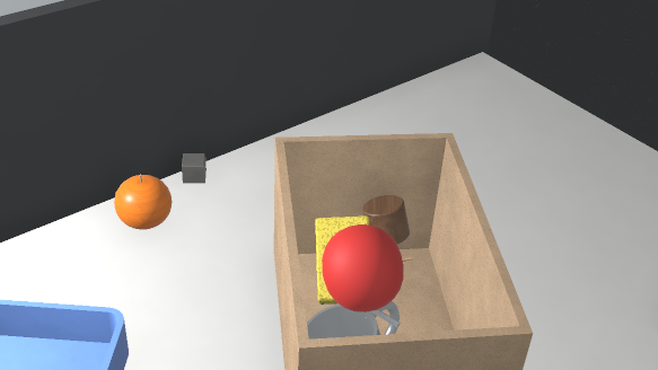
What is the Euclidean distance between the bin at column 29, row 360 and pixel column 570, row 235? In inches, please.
26.0
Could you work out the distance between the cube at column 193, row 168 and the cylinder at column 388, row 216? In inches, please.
12.4
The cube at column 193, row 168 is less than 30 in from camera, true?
No
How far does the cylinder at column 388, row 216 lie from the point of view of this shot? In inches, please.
36.1
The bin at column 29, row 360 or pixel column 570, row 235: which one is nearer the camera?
bin at column 29, row 360
